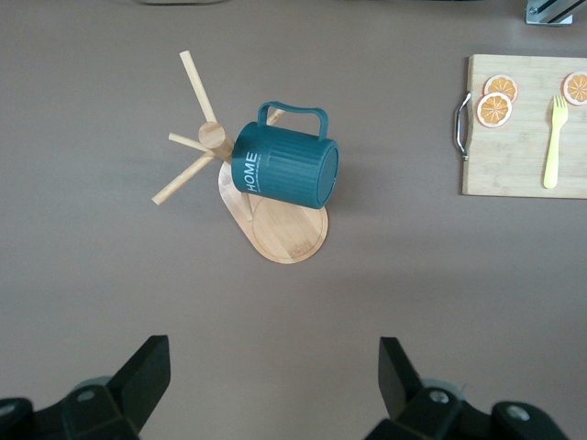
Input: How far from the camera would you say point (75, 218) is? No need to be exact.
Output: The camera is 60 cm from point (75, 218).
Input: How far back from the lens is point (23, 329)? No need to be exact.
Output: Somewhere near 61 cm.
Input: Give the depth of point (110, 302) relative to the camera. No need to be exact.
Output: It's roughly 61 cm from the lens.
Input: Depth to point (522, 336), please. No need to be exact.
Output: 64 cm from the camera.
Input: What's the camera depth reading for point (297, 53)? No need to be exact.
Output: Its depth is about 60 cm.
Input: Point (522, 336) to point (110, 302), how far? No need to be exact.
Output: Approximately 74 cm.
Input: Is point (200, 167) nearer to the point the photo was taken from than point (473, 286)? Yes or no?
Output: Yes.
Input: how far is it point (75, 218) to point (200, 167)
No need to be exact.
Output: Around 37 cm, point to point.
